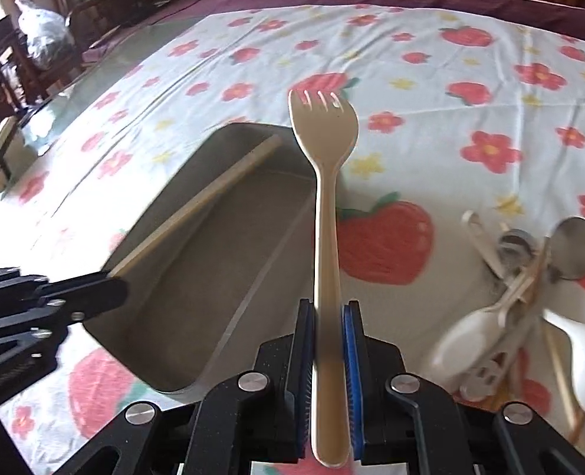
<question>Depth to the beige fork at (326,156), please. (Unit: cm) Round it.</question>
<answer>About 17 cm</answer>
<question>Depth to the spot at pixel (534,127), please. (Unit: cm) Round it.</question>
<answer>About 29 cm</answer>
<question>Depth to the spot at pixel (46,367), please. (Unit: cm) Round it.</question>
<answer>About 12 cm</answer>
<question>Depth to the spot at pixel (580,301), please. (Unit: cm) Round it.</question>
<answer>About 19 cm</answer>
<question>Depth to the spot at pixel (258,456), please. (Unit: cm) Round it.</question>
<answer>About 7 cm</answer>
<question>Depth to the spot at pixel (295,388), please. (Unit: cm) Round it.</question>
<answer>About 8 cm</answer>
